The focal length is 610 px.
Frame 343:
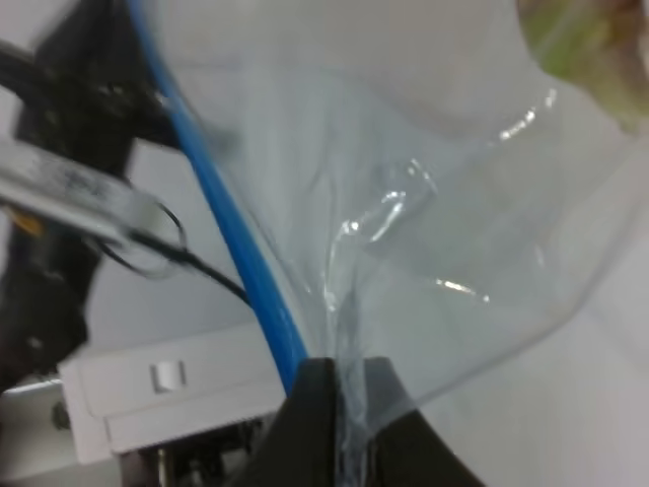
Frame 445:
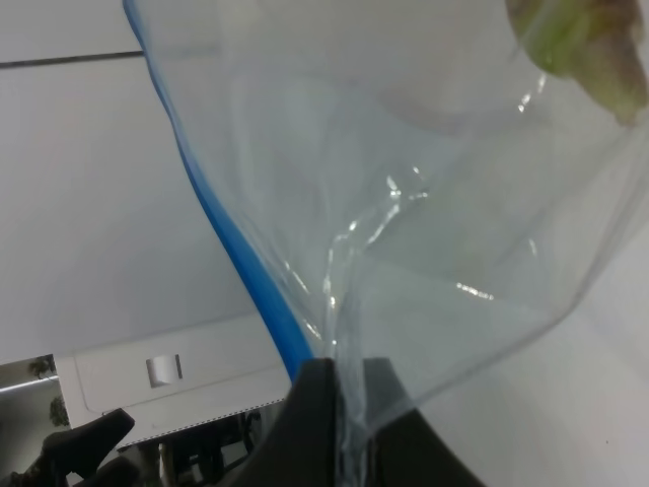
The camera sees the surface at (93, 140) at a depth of 29 in.
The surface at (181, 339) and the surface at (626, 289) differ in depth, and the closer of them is the surface at (626, 289).
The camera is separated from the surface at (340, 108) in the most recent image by 15 in.
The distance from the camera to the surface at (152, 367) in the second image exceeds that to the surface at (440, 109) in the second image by 30 in.
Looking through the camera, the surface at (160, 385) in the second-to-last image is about 44 in away.
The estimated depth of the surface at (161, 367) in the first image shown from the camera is 43 in.
